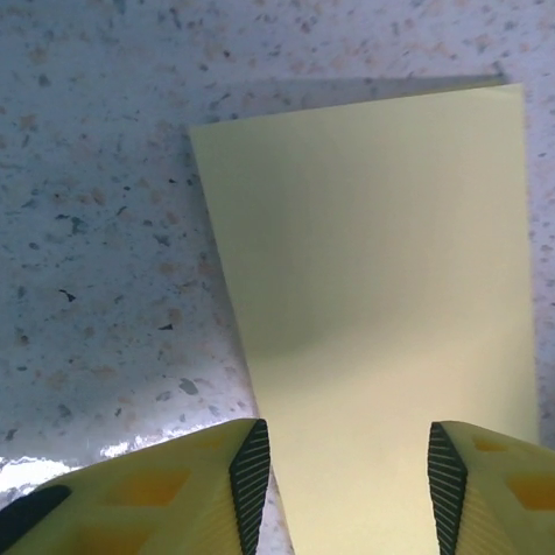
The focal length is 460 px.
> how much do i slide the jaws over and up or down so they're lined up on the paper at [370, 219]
right: 0.005 meters; up: 0.030 meters
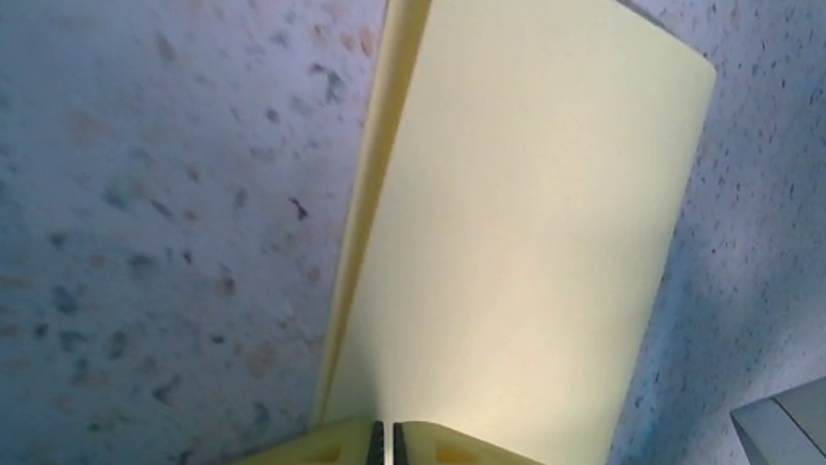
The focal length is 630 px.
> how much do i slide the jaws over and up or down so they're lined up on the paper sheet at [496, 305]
right: 0.019 meters; up: 0.010 meters
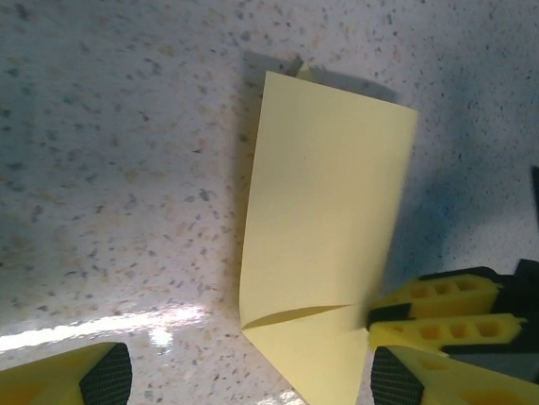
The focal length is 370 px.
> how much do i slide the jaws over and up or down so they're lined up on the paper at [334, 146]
right: 0.036 meters; up: 0.030 meters
